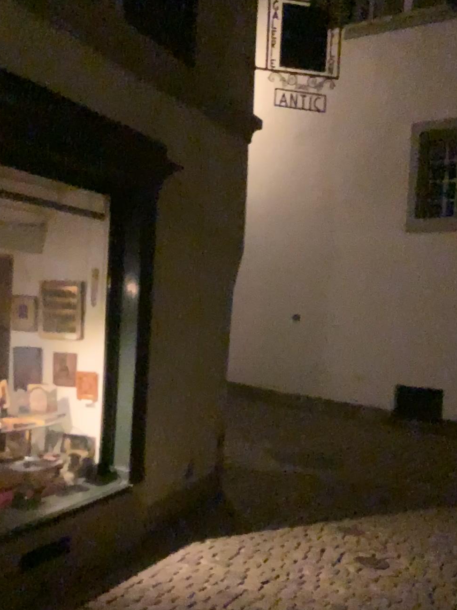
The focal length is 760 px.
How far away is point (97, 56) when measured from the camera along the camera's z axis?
4054mm

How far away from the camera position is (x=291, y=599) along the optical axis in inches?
156

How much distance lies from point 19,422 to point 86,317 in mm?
748

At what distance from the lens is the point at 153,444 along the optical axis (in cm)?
484

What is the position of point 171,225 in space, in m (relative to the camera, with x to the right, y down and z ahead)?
(-0.37, -0.51, 4.85)

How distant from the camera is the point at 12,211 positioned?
4.48 m

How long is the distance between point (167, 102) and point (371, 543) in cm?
313

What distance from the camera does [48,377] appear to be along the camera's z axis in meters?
4.70

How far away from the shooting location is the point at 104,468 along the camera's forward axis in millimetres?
4582

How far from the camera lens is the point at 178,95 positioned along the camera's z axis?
4.91m

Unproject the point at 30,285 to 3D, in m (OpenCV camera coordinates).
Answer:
(-1.23, -0.12, 4.74)

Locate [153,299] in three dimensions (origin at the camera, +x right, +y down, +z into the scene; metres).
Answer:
(-0.47, -0.03, 4.77)

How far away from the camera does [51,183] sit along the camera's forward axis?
4106mm

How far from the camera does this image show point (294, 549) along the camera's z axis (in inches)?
185
